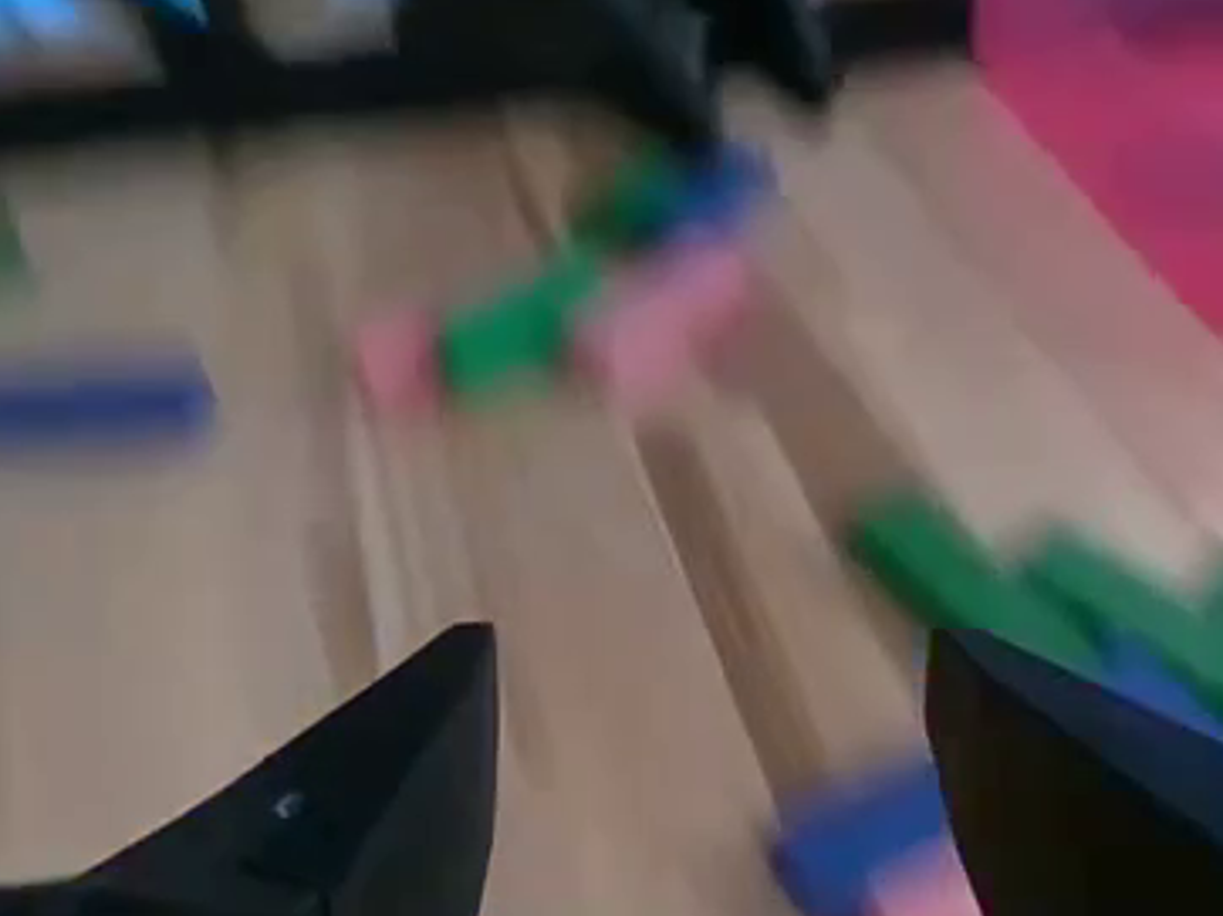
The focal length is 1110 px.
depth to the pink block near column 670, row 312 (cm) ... 37.9
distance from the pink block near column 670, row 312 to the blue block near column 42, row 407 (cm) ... 20.3
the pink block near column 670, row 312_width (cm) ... 3.5
